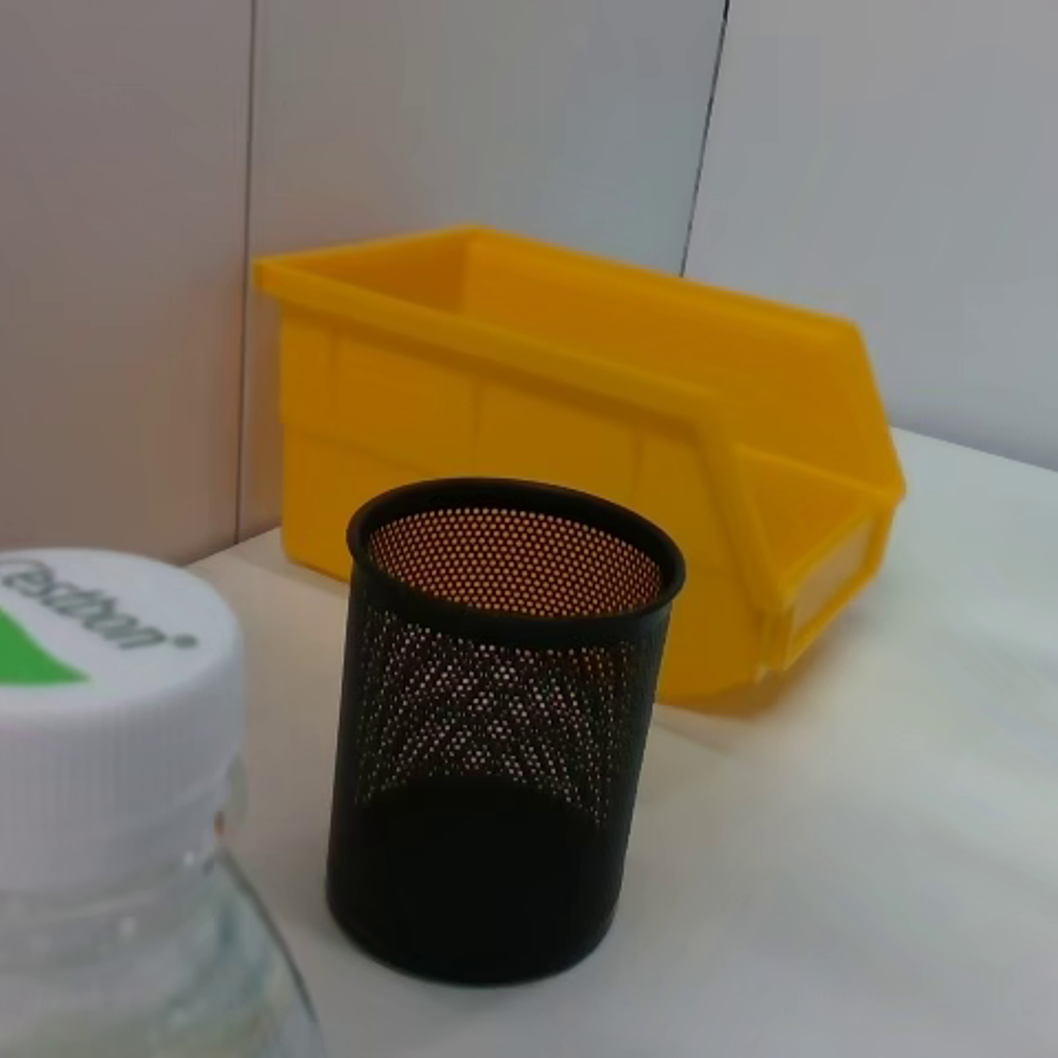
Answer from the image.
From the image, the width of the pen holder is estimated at 7 cm.
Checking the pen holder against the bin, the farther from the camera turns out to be the bin.
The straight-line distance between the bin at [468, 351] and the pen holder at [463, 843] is 18 cm.
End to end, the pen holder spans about 13 cm.
